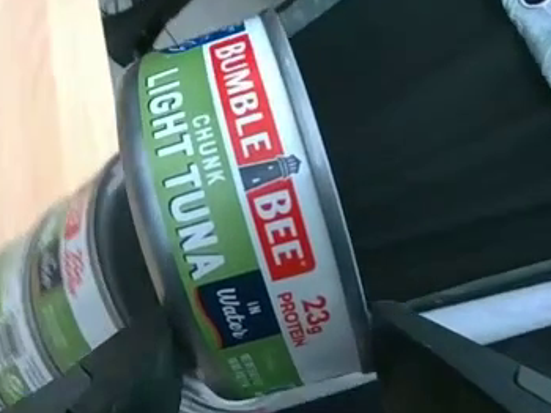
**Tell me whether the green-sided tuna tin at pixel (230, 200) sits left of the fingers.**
Yes

